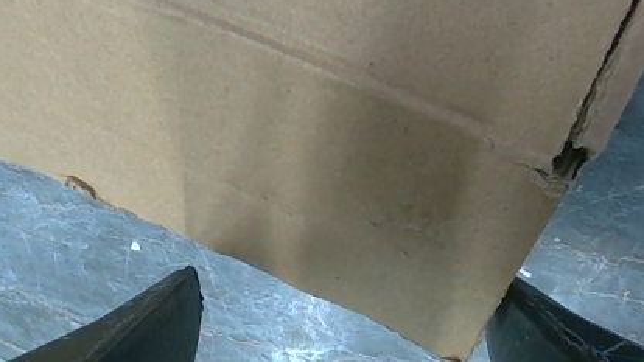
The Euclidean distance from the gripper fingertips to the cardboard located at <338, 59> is 0.07 metres.
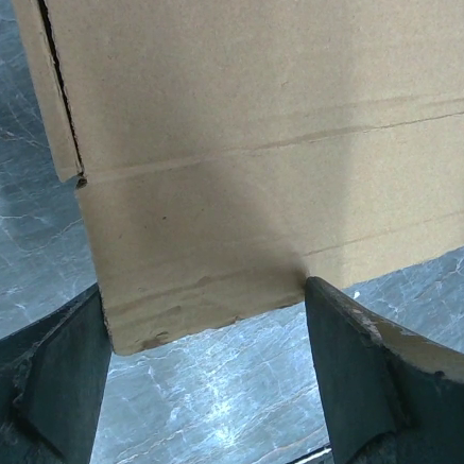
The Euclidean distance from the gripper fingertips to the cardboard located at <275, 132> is 0.06 metres.
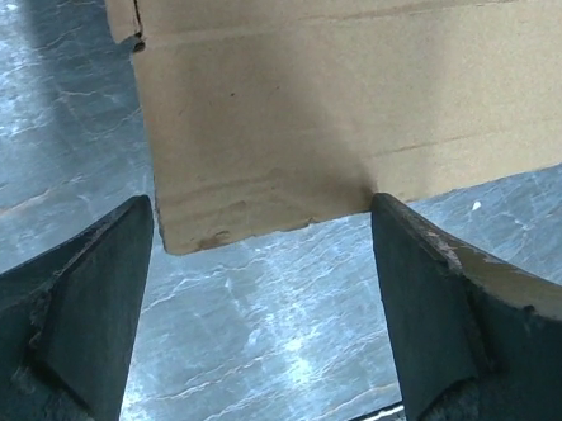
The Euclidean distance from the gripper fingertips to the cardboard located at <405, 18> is 0.07 metres.
